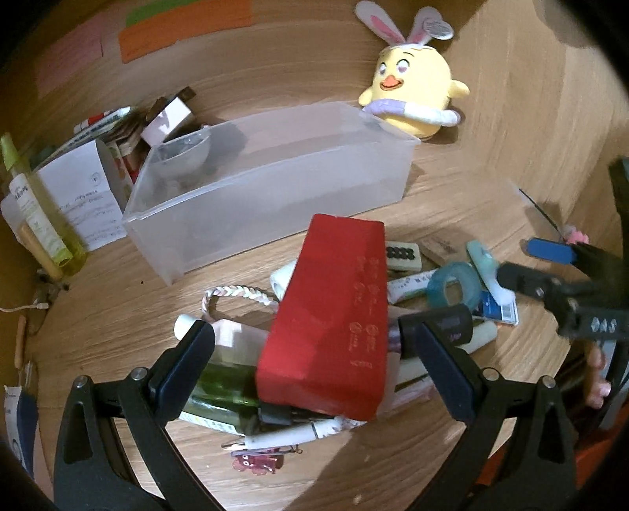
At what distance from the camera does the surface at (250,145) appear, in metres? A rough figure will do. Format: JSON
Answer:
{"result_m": 0.28}
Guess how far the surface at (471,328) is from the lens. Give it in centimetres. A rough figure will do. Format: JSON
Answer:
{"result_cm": 11}
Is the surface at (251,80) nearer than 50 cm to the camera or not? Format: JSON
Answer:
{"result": true}
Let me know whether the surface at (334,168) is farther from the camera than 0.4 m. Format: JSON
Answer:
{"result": false}
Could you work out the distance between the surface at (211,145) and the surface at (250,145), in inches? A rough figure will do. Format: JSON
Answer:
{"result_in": 2}
